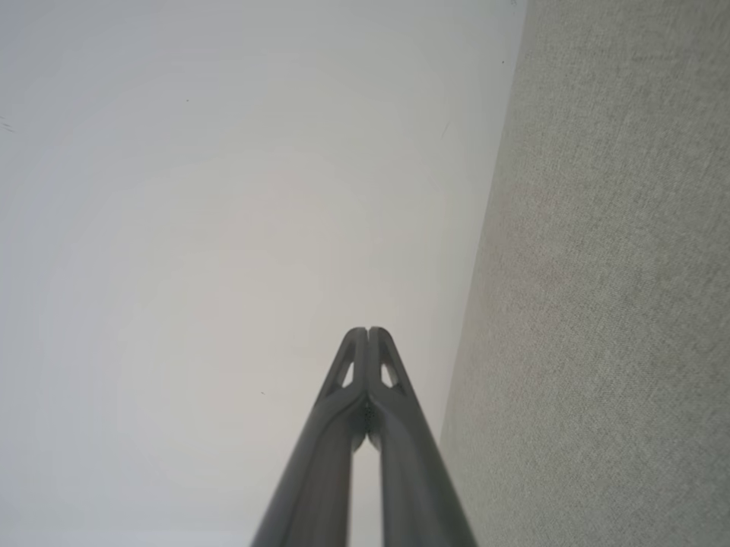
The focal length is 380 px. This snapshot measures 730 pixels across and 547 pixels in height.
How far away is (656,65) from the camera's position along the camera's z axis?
0.148m

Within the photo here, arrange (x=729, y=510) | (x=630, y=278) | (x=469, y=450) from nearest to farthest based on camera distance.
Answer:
(x=729, y=510), (x=630, y=278), (x=469, y=450)

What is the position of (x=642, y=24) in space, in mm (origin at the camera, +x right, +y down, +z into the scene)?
(114, -102, 155)

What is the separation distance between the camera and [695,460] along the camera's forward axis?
4.93 inches

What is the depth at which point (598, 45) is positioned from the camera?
0.598 feet

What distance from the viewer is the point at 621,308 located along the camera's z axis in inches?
6.34

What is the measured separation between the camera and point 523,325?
24.4cm

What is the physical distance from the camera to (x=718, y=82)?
0.123m

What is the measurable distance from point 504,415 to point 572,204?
0.154m

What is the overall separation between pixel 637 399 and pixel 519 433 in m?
0.108

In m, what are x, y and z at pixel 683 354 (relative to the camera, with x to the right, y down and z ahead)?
(0.117, 0.030, 0.133)

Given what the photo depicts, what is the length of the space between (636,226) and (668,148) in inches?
1.21

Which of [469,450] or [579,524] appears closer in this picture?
[579,524]

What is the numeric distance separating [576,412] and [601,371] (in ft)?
0.100

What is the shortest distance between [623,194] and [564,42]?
4.13 inches

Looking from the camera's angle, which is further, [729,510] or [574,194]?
[574,194]

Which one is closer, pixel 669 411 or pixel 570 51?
pixel 669 411

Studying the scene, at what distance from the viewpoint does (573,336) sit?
19.2cm

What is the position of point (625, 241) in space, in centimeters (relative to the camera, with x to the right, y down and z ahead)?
(11.2, -1.4, 16.1)

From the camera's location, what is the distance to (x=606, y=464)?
0.544 ft

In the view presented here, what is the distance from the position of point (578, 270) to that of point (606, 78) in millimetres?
89

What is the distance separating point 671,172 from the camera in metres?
0.140

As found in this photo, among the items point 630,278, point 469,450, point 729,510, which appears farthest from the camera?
point 469,450
